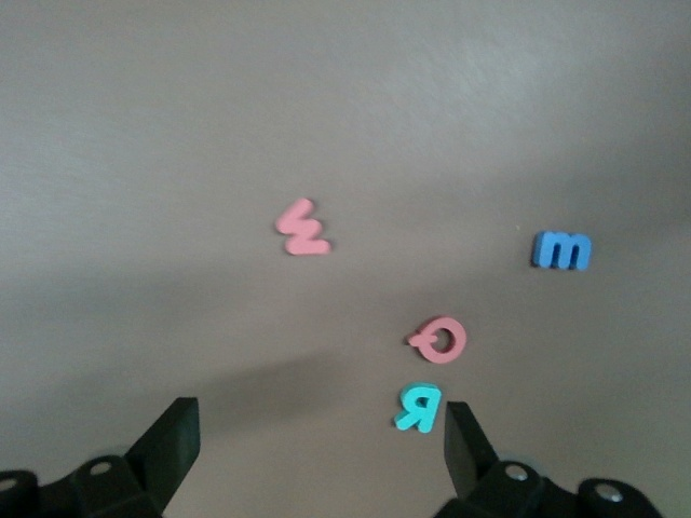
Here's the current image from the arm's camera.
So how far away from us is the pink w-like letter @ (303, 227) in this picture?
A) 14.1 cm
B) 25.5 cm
B
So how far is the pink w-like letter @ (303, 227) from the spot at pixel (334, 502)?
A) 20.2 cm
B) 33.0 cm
A
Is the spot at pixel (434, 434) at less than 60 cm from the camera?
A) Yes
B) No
A
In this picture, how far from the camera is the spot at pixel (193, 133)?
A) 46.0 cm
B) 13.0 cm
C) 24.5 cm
C
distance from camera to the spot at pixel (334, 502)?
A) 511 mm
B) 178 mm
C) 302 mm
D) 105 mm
C
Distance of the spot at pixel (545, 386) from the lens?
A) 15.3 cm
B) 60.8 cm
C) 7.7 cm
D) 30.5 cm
D
